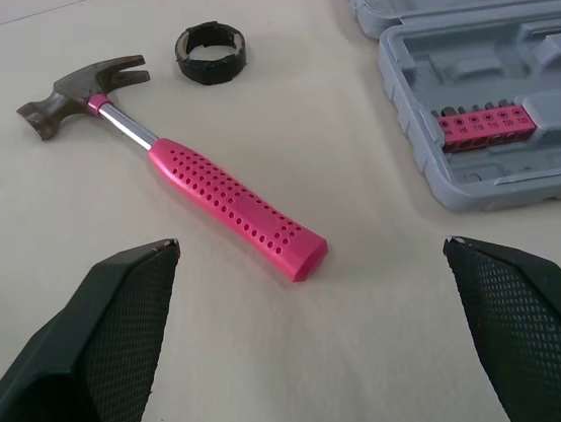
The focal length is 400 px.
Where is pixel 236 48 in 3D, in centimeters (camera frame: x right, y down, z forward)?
(-2.7, -9.7, 24.0)

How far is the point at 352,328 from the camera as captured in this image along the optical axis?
0.166 meters

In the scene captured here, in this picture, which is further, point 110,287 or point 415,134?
point 415,134

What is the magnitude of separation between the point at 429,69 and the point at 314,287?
145mm

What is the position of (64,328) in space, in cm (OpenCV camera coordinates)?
(-3.3, 1.8, 6.0)

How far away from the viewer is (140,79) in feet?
0.792

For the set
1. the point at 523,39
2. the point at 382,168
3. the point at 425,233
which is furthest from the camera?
the point at 523,39

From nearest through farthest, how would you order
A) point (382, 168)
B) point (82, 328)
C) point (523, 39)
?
point (82, 328) → point (382, 168) → point (523, 39)

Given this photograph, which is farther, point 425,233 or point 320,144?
point 320,144

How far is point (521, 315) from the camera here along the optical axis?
2.80 inches

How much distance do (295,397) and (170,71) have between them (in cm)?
20.4

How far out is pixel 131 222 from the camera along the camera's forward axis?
0.643ft

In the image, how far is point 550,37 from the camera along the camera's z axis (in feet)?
0.757

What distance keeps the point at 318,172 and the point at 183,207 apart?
0.231 feet

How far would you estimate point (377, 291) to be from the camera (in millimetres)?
173

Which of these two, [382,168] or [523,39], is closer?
[382,168]

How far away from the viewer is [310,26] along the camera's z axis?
0.890 ft

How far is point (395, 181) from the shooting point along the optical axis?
0.662 feet

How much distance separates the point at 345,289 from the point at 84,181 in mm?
146

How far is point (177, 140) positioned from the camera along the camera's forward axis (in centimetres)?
22.2

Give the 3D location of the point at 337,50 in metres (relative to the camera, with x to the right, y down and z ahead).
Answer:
(0.037, -0.103, 0.257)

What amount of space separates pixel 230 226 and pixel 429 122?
0.113 m

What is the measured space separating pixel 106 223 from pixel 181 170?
4.6cm
